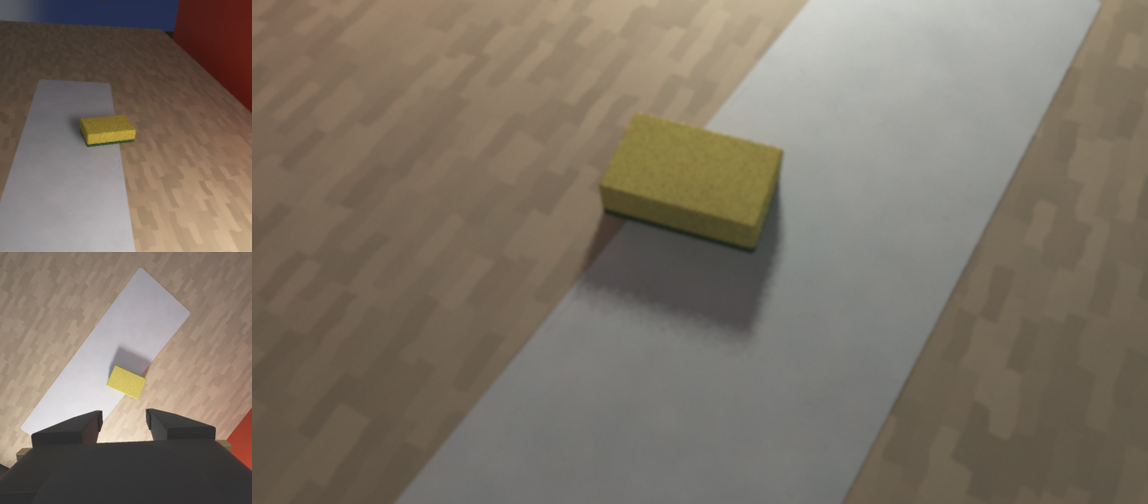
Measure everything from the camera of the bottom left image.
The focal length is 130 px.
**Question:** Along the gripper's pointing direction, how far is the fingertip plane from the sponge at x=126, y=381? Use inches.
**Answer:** Approx. 10.4 inches.

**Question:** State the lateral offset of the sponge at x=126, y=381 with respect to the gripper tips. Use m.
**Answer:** Estimate: 0.011 meters right.

